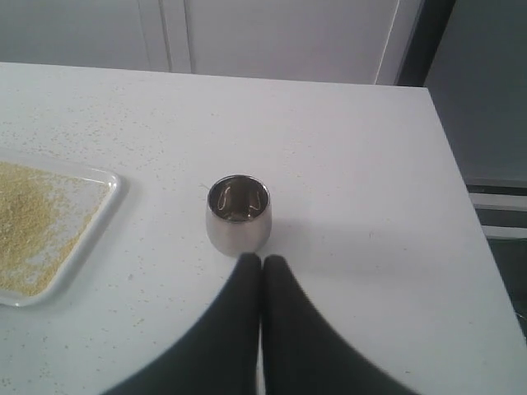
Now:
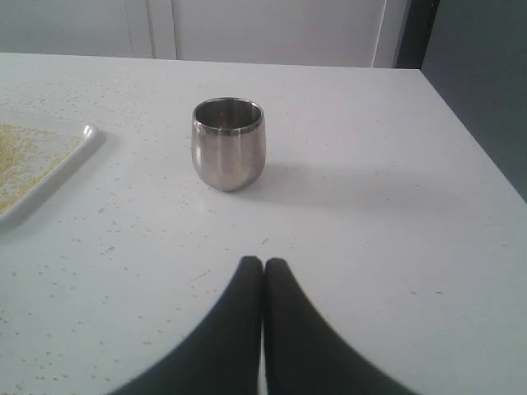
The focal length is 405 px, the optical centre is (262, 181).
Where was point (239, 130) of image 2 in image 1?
[247, 221]
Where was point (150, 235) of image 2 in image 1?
[172, 306]
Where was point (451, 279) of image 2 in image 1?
[421, 358]
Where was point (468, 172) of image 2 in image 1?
[455, 232]
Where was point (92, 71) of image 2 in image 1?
[109, 91]
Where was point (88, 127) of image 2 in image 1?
[113, 178]
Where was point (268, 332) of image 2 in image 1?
on the gripper
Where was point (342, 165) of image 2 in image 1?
[340, 223]
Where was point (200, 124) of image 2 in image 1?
[213, 214]
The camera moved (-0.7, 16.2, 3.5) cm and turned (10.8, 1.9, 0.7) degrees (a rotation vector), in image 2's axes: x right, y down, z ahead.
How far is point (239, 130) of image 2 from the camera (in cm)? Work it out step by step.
Match in image 1: (247, 221)
Lens distortion: small
With the camera's turn undone = (247, 221) rotated by (-10.8, -1.9, -0.7) degrees = (234, 301)
Disparity in y = 301 - 130 = 171 px
Pixels from centre = 301 - 181 = 120 px
Depth = (focal length * move down - pixels from centre * move ahead) / disparity = (405 * 16.2 - 120 * 3.5) / 171 = (6561 - 420) / 171 = 6141 / 171 = 35.9 cm
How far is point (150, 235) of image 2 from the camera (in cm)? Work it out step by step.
Match in image 1: (172, 306)
Lens distortion: small
With the camera's turn undone = (172, 306) rotated by (-10.8, -1.9, -0.7) degrees = (152, 399)
Disparity in y = 399 - 235 = 164 px
Pixels from centre = 399 - 181 = 218 px
Depth = (focal length * move down - pixels from centre * move ahead) / disparity = (405 * 16.2 - 218 * 3.5) / 164 = (6561 - 763) / 164 = 5798 / 164 = 35.4 cm
